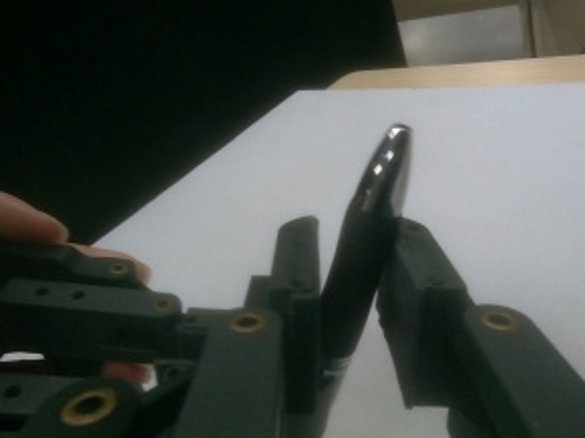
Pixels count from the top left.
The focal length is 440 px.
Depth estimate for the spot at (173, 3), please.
About 103.1 cm.
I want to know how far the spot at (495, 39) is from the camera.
About 206.7 cm.
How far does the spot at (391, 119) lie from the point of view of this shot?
About 42.0 cm.
